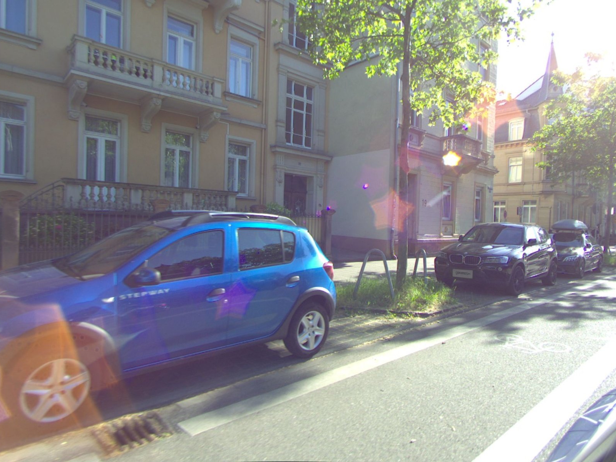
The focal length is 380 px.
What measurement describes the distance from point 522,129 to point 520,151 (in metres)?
1.69

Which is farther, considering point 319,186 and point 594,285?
point 319,186

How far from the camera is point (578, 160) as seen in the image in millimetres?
19284

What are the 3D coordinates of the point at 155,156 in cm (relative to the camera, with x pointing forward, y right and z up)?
(1286, -525, 246)

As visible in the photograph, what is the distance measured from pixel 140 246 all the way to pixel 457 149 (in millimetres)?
16935

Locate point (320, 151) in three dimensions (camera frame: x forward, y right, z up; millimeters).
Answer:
(17655, 549, 3540)

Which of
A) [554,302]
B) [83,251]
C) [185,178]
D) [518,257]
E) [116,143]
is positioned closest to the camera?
[83,251]

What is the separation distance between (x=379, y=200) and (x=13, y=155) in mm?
12738

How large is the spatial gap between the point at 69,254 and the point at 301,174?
571 inches

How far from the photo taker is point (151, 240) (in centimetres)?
329

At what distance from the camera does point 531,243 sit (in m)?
9.71

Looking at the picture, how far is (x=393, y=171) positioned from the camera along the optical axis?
15723 mm

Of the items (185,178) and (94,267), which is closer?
(94,267)

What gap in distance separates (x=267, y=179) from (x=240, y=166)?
1.30 metres

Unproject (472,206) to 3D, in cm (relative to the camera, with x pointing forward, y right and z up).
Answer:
(2055, 856, 124)

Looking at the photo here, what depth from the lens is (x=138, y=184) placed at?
1078 cm

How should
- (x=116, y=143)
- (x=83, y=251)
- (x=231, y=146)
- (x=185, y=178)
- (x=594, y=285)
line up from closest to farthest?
1. (x=83, y=251)
2. (x=594, y=285)
3. (x=116, y=143)
4. (x=185, y=178)
5. (x=231, y=146)

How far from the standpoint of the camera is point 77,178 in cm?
1122

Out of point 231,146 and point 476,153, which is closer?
point 231,146

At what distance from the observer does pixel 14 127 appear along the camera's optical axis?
10.6 metres

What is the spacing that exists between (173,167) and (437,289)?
33.4 ft

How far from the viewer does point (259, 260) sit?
4.60m

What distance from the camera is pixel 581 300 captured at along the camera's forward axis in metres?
8.42
